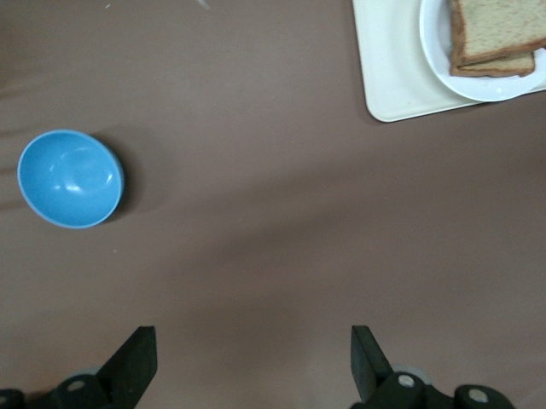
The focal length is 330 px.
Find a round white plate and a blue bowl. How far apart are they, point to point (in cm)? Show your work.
Round white plate: at (435, 23), depth ≈ 46.5 cm
Blue bowl: at (69, 174), depth ≈ 47.5 cm
Offset across the image ≈ 56.8 cm
Depth offset = 47.5 − 46.5 = 1.0 cm
Straight-line distance = √(offset across the image² + depth offset²) = √(56.8² + 1.0²) = 56.8 cm
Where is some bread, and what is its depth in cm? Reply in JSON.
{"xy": [490, 29], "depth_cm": 41.2}
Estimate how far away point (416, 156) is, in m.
0.507
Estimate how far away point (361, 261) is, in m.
0.542
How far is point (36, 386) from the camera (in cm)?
56.9
